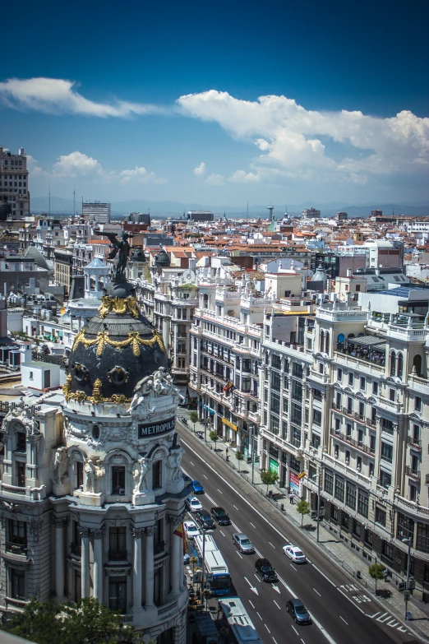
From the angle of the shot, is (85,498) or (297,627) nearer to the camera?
(85,498)

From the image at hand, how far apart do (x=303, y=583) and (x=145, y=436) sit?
31863 millimetres

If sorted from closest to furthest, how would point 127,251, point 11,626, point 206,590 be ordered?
point 11,626 → point 127,251 → point 206,590

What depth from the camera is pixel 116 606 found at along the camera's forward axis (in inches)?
2192

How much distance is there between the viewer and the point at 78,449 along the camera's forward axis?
56.7 meters

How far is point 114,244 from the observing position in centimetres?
6188

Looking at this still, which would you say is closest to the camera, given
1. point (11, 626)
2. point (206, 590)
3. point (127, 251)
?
point (11, 626)

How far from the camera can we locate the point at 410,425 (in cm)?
7731

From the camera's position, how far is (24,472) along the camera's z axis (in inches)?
2311

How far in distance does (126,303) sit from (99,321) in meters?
2.53

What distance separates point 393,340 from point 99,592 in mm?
40106

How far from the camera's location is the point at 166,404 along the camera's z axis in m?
56.9

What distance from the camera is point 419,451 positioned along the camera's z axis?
75500mm

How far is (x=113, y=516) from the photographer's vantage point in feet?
182

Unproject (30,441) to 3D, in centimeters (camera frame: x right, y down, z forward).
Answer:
(-1394, 905, 5784)

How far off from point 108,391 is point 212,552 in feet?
101

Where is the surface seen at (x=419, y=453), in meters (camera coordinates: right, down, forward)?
(20.33, 13.04, 75.56)

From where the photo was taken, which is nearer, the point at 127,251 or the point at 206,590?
the point at 127,251

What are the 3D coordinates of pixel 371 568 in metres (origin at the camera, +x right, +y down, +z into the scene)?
(15.63, 24.49, 75.69)

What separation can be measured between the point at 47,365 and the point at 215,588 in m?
27.3

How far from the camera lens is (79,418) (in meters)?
56.4

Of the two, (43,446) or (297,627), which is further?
(297,627)

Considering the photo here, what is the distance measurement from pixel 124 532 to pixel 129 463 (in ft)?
16.6
